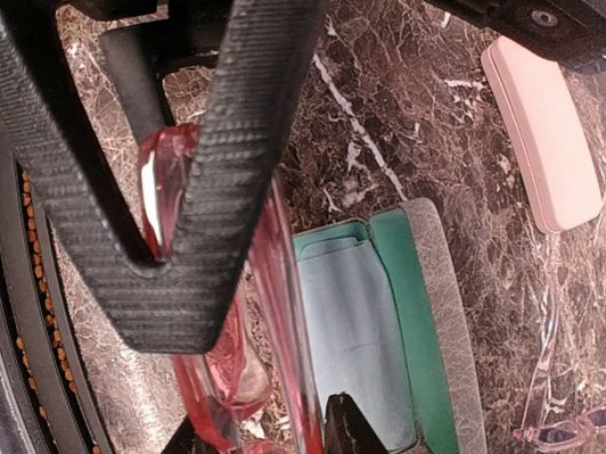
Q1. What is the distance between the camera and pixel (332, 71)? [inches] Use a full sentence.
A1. Along the camera's viewing axis, pixel (332, 71) is 10.2 in out.

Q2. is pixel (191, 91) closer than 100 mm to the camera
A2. no

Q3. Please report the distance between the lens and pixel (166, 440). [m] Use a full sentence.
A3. The camera is separated from pixel (166, 440) by 0.213 m.

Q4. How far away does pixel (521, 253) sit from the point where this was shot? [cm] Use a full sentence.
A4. Pixel (521, 253) sits 27.8 cm from the camera.

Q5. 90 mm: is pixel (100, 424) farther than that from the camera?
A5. yes

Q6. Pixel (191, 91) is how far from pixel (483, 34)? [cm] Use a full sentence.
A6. The distance of pixel (483, 34) from pixel (191, 91) is about 25.5 cm.

